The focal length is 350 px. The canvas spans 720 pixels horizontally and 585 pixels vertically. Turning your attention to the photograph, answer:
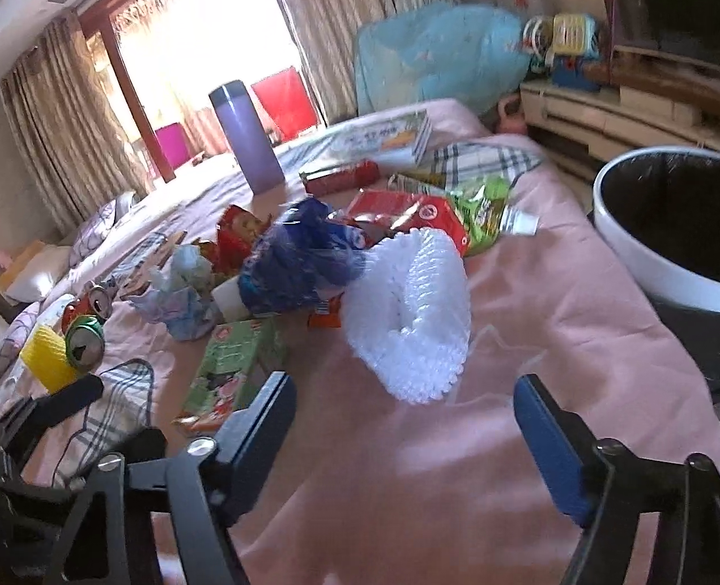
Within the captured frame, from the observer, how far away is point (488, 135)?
42.8 centimetres

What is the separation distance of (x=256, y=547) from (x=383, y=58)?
212.2 centimetres

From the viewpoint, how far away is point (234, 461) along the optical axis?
0.073 meters

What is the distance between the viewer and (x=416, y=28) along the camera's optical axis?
157.5 centimetres

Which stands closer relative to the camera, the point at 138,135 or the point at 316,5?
the point at 316,5

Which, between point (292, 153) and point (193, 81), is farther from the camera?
point (193, 81)

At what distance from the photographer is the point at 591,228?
19.4 centimetres

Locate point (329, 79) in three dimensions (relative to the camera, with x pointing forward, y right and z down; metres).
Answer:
(2.086, -0.252, -1.465)

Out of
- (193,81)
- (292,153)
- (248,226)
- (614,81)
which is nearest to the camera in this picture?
(248,226)

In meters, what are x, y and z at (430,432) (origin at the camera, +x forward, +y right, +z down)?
(0.152, 0.032, 0.066)

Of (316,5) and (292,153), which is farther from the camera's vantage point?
(316,5)

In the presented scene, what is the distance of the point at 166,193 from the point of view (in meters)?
1.792

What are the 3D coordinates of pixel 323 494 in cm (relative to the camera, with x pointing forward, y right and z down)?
(14.7, -2.0, 9.6)

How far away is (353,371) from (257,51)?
3.708 m

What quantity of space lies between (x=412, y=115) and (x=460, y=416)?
19.06 inches

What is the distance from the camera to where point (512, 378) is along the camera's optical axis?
0.155m

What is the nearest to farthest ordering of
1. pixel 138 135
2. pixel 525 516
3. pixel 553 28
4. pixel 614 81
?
pixel 525 516, pixel 614 81, pixel 553 28, pixel 138 135

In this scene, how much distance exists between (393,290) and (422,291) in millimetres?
15

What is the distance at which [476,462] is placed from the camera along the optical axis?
132 mm

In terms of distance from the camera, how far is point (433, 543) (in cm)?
11.2

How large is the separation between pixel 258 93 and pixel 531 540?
397.4cm

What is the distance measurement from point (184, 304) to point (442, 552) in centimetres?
25.2

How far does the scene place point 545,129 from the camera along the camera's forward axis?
132.3cm
